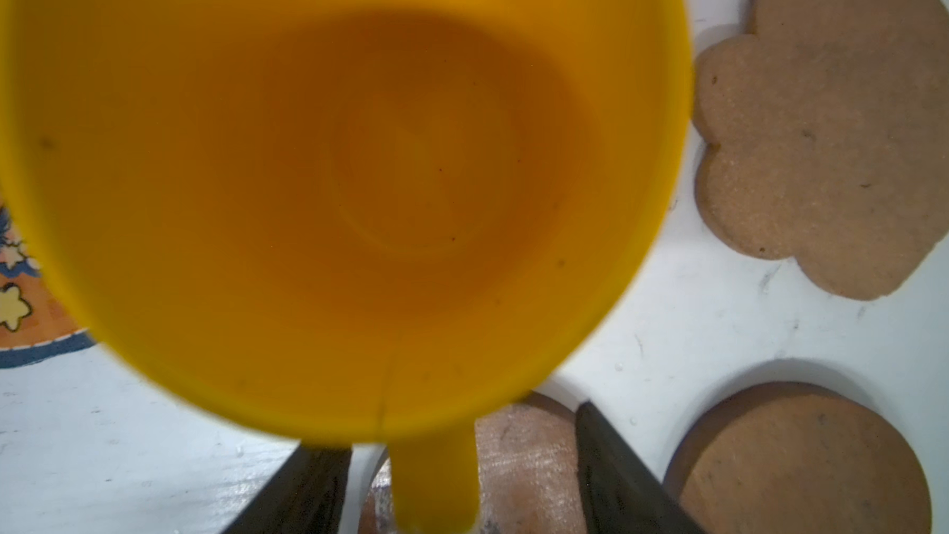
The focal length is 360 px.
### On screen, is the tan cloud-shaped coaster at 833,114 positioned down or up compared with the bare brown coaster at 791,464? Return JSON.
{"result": "up"}

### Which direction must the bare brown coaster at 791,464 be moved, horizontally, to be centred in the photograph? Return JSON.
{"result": "left"}

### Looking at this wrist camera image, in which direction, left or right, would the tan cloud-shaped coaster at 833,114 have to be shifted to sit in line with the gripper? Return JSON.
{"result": "left"}

